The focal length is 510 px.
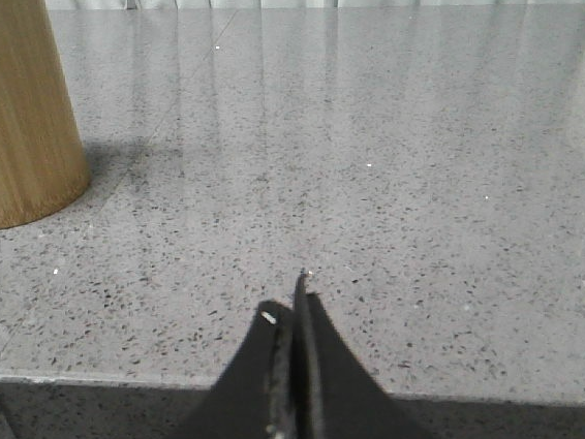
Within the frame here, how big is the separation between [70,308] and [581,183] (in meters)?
0.27

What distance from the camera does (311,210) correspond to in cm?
27.2

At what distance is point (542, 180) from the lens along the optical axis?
294 mm

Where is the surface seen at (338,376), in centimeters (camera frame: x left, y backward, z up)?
(-0.7, -8.2, -2.5)

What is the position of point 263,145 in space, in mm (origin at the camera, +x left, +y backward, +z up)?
(20, -341, 50)

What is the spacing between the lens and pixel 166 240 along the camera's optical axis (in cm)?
25.1

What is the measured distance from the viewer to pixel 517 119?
368mm

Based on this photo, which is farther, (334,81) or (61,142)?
(334,81)

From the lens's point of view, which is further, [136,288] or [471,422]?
[136,288]

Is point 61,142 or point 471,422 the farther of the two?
point 61,142

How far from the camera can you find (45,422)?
0.627 ft

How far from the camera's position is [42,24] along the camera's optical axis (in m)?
0.24

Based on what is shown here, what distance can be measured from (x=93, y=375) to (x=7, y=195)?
0.12 meters

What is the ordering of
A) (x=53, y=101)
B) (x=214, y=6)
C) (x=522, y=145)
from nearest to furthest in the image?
(x=53, y=101), (x=522, y=145), (x=214, y=6)

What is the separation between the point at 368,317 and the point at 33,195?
0.18m

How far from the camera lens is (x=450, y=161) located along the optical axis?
0.32m

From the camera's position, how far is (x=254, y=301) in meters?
0.21

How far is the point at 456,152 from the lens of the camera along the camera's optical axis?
0.33m

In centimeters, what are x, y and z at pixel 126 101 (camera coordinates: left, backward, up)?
(13.6, -41.3, 9.7)

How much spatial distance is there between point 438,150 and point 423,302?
0.15 metres

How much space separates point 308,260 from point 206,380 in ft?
0.25

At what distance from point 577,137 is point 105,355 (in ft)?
1.03

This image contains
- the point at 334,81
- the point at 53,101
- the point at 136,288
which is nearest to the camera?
the point at 136,288
